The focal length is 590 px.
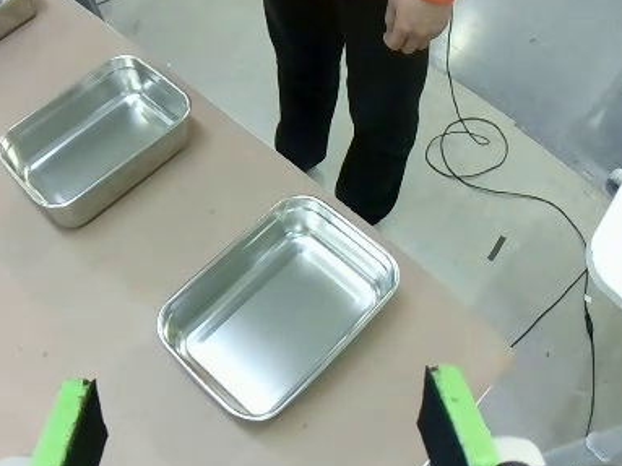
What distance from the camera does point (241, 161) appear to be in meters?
0.595

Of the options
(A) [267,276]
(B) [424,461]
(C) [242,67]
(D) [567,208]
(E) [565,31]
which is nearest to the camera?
(B) [424,461]

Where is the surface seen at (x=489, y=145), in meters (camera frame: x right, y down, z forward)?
(0.565, -0.271, 1.770)

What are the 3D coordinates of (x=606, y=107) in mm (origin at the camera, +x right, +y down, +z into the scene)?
(1079, -440, 1904)

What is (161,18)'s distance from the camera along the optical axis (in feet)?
6.595

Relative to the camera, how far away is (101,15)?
6.628 feet

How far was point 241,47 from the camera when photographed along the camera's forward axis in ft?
6.366

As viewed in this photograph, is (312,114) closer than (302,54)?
No

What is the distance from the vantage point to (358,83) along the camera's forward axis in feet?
3.589

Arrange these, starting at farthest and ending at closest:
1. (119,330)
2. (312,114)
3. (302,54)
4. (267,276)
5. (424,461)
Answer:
1. (312,114)
2. (302,54)
3. (267,276)
4. (119,330)
5. (424,461)

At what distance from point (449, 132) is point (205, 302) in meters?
1.440

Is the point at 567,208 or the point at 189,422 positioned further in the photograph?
the point at 567,208

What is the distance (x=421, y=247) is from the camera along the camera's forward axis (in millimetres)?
1583

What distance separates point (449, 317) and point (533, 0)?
2.105 meters

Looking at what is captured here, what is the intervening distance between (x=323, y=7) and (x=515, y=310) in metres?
0.935

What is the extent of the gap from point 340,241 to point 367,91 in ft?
2.107

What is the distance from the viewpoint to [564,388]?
1402 mm

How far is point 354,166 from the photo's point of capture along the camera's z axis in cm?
135.2

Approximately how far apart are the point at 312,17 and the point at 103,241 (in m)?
0.725

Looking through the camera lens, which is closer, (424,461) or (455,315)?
(424,461)

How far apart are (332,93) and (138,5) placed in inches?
44.39

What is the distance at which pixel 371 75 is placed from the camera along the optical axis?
1044 millimetres

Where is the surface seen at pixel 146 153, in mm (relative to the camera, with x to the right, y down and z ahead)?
(-156, -77, 541)
